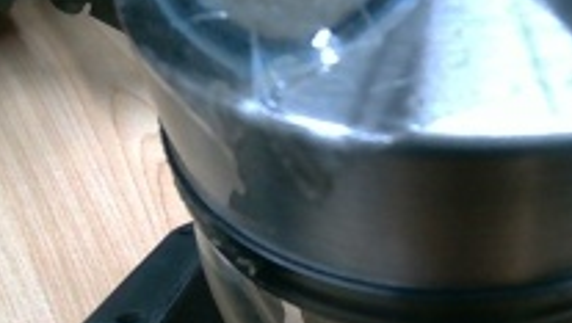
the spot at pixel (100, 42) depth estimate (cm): 23
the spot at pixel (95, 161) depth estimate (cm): 19
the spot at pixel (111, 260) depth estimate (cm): 16
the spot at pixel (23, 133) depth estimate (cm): 20
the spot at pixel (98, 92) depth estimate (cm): 21
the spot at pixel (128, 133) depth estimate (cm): 19
